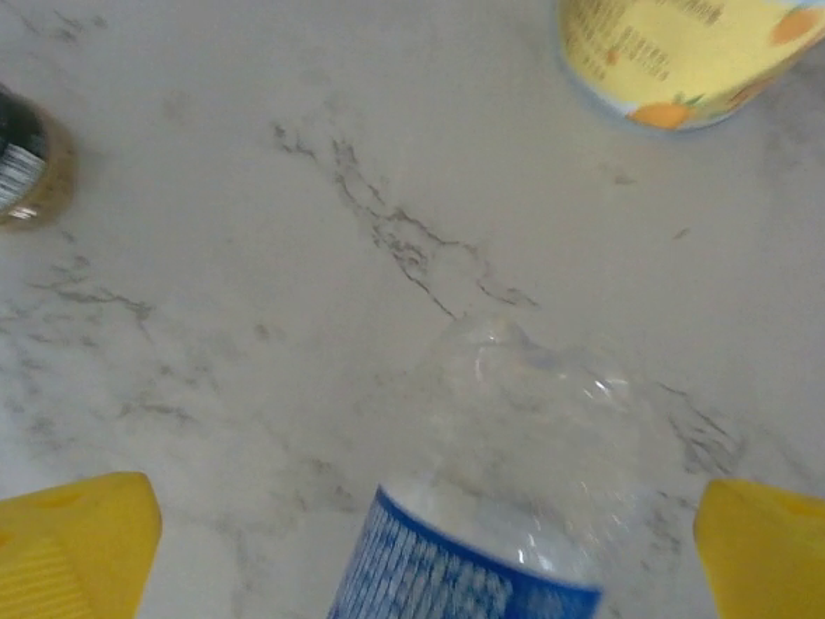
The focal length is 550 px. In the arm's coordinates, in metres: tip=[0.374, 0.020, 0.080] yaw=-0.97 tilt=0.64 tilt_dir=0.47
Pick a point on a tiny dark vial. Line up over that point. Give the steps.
Tiny dark vial: at (9, 154)
Going straight down, the gripper lands at: (404, 461)
Gap right in the picture ≈ -0.102 m
Gap up in the picture ≈ 0.077 m
Picture right, in the arm's axes = (cos(yaw), sin(yaw)) = (cos(-0.97), sin(-0.97)) = (0.565, -0.825)
Picture up, in the arm's axes = (-sin(yaw), cos(yaw)) = (0.825, 0.565)
Move = gap right × picture right + gap up × picture up = -0.102 × (0.565, -0.825) + 0.077 × (0.825, 0.565) = (0.006, 0.128) m
Goal = tip + move = (0.374, 0.020) + (0.006, 0.128) = (0.380, 0.148) m
Distance to move = √(0.006² + 0.128²) = 0.128 m
Already lined up (within 0.02 m)? 0.128 ≥ 0.02, so no
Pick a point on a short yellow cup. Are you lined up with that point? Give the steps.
Short yellow cup: at (689, 56)
Going straight down, the gripper lands at: (404, 461)
Gap right in the picture ≈ 0.070 m
Gap up in the picture ≈ 0.107 m
Picture right, in the arm's axes = (cos(yaw), sin(yaw)) = (cos(-0.97), sin(-0.97)) = (0.565, -0.825)
Picture up, in the arm's axes = (-sin(yaw), cos(yaw)) = (0.825, 0.565)
Move = gap right × picture right + gap up × picture up = 0.070 × (0.565, -0.825) + 0.107 × (0.825, 0.565) = (0.128, 0.003) m
Goal = tip + move = (0.374, 0.020) + (0.128, 0.003) = (0.502, 0.023) m
Distance to move = √(0.128² + 0.003²) = 0.128 m
Lined up (within 0.02 m)? 0.128 ≥ 0.02, so no
